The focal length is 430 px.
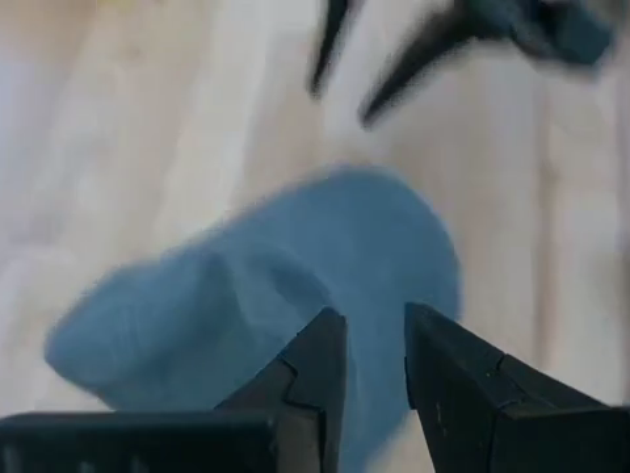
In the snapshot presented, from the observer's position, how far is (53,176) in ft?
0.964

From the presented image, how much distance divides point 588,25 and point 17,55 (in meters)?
0.378

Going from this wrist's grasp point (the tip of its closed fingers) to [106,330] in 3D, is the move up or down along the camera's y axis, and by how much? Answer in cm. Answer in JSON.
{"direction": "down", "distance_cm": 2.6}

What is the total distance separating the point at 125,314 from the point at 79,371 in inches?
1.37

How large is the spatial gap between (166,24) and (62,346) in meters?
0.243

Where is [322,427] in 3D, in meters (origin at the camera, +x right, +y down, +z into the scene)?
(0.001, 0.027, 0.060)

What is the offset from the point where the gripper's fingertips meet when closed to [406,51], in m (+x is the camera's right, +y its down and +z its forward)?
(0.030, -0.110, 0.096)

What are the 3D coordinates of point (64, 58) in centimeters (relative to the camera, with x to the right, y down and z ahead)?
(-18.7, -13.3, 32.4)

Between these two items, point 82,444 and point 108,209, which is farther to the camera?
point 108,209

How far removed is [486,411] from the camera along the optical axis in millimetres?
60

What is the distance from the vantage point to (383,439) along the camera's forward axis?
8.75 inches

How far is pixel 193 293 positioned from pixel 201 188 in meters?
0.093

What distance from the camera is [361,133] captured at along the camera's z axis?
0.281 meters

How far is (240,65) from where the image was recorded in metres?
0.307

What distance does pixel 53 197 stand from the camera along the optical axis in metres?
0.289

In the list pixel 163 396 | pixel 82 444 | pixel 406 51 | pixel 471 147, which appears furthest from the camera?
pixel 471 147

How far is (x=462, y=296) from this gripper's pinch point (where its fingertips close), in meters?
0.151

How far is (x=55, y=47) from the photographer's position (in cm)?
32.8

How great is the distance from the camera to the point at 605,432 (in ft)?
0.123

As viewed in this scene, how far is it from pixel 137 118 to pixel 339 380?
27.7 centimetres

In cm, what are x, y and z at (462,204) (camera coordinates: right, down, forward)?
(9.1, -2.0, 25.9)

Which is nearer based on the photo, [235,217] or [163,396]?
[163,396]

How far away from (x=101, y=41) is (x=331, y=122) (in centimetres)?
19.0

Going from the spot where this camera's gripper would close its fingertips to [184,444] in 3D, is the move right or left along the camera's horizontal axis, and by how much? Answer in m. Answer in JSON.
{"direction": "left", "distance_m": 0.025}

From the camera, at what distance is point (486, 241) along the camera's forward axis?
0.251 metres

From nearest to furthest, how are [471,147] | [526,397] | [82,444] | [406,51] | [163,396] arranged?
[82,444] → [526,397] → [406,51] → [163,396] → [471,147]

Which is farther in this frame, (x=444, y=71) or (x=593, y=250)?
(x=444, y=71)
